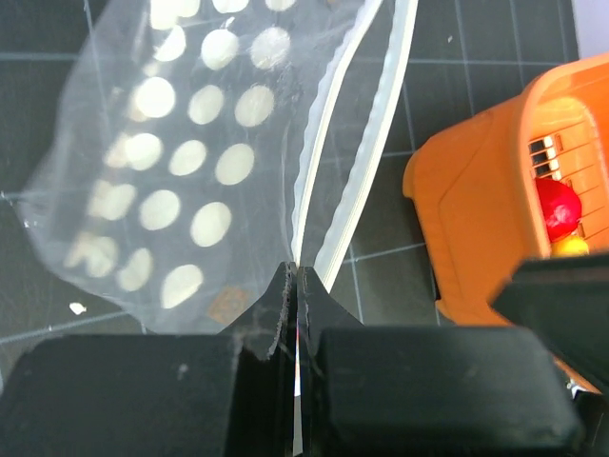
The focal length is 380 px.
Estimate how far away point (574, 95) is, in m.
0.485
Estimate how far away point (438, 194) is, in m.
0.368
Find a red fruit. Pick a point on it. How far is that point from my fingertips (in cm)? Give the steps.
Where the fingertips would meet: pixel (296, 276), depth ≈ 14.9 cm
Red fruit: pixel (561, 204), depth ≈ 40.4 cm
Forward = object depth - fingertip depth = 40.4 - 14.9 = 25.5 cm
Right of the fingertips ≈ 28.4 cm
Down from the fingertips ≈ -4.7 cm
Total distance = sqrt(forward^2 + right^2 + down^2) = sqrt(25.5^2 + 28.4^2 + (-4.7)^2) = 38.5 cm
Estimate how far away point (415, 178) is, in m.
0.402
